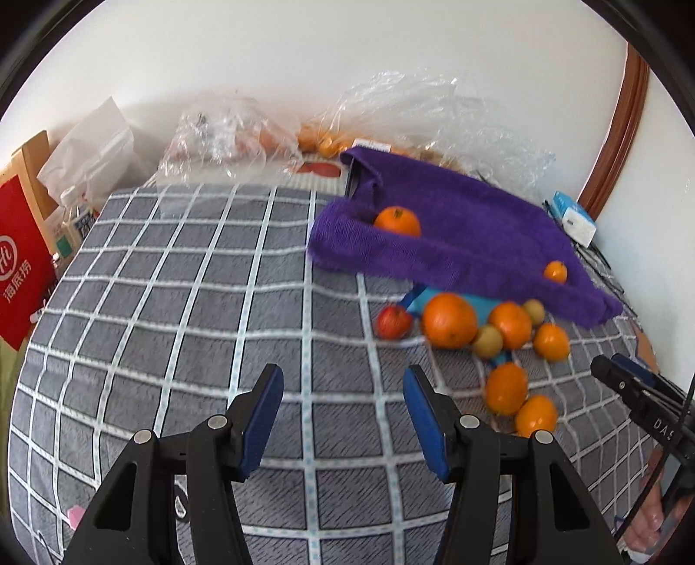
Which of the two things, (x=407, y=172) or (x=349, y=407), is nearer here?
(x=349, y=407)

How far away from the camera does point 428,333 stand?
17.3 cm

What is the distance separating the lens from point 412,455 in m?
0.126

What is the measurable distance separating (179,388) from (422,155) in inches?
17.55

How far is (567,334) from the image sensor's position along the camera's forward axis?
0.211m

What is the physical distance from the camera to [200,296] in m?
0.171

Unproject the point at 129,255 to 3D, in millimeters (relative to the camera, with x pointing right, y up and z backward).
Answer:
(-192, 42, -181)

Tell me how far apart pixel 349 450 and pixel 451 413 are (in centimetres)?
6.9

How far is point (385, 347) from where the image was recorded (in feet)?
0.565

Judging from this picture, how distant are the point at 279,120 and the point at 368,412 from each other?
0.371 meters

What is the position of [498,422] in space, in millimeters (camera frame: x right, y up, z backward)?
(105, -82, -146)

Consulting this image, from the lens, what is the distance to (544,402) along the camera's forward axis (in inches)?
5.16

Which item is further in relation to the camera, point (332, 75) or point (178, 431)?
point (332, 75)

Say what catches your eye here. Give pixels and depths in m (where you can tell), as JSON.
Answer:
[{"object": "blue cloth", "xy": [417, 300], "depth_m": 0.202}, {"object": "grey checked cover", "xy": [196, 304], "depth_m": 0.166}, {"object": "red bag", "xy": [22, 270]}, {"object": "purple towel", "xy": [478, 230], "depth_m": 0.290}, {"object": "small red fruit", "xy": [393, 322], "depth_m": 0.168}]

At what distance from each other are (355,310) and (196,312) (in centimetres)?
11.1

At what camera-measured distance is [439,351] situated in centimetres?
17.7

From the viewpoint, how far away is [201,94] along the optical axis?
0.327m

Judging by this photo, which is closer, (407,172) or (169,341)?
(169,341)
